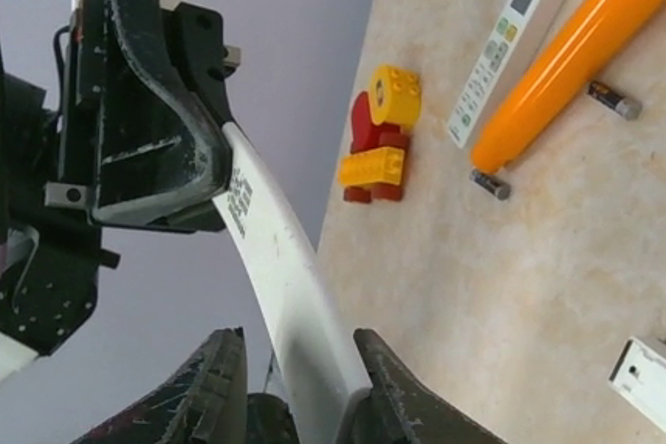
Cropping steadily from the left border, which object starts losing pixels first: the orange tube at (603, 19) or the thin white strip at (268, 235)?
A) the orange tube B) the thin white strip
B) the thin white strip
In the camera image, which one lacks the other on its right side: the thin white strip at (268, 235) or the orange tube at (603, 19)?
A) the thin white strip B) the orange tube
B) the orange tube
Would the thin white strip at (268, 235) lead if the thin white strip at (268, 235) and the orange tube at (603, 19) got reeled in toward the camera together?
A) yes B) no
A) yes
